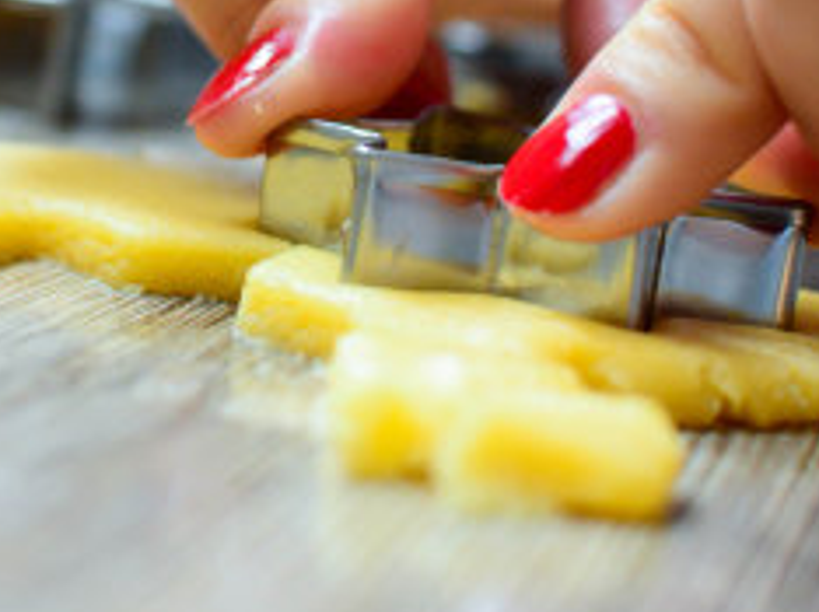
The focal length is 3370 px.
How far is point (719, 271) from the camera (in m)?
0.312
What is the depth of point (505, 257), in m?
0.307
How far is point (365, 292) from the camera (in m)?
0.303
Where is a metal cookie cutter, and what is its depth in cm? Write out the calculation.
Pixel: (491, 250)
Edge pixels: (267, 173), (792, 285)
Span in pixels = √((792 − 267)² + (285 − 173)²) = 537 px
Physical span ≈ 4.9 cm
Distance = focal length × physical span ÷ span in pixels = 3370 × 4.9 ÷ 537 = 30.8 cm
